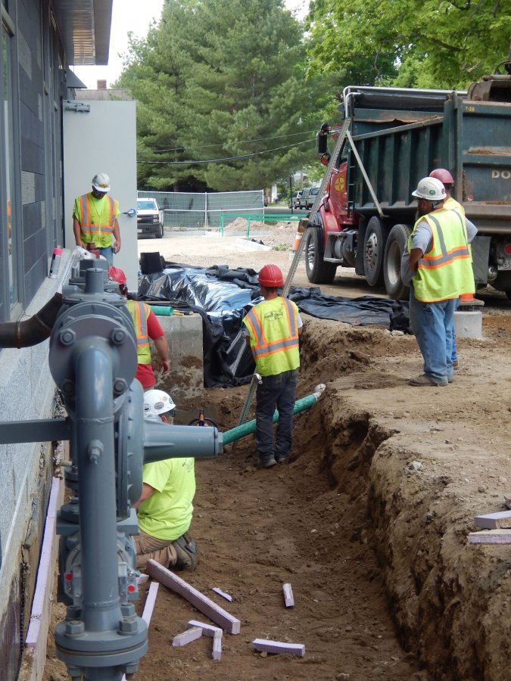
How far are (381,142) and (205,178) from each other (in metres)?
36.7

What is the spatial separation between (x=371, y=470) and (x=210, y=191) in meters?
46.8

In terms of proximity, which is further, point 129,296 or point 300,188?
point 300,188

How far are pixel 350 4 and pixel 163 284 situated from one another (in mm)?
8253

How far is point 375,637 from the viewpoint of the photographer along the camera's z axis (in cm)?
487

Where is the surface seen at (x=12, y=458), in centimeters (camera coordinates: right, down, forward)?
(-106, 52, 369)

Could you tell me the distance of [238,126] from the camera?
4478cm

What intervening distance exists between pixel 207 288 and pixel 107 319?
39.1ft

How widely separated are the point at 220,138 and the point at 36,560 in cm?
4354

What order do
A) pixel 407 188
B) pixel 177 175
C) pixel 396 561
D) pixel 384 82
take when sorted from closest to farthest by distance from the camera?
pixel 396 561 → pixel 407 188 → pixel 384 82 → pixel 177 175

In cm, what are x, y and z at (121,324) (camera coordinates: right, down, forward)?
(-27, -3, 171)

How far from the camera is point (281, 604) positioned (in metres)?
5.57

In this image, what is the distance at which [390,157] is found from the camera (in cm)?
1242

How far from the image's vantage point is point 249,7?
45.7 meters

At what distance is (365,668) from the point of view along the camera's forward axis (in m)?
4.48

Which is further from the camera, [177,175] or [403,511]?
[177,175]

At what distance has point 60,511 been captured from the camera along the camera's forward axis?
1.83 meters

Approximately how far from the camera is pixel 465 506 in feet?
15.1

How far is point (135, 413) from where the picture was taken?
5.87 feet

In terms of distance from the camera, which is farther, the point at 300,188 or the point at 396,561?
the point at 300,188

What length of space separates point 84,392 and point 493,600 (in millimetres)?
2732

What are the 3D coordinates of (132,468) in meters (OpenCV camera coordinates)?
(-0.26, 0.27, 1.76)

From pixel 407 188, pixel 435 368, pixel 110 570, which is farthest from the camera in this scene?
pixel 407 188
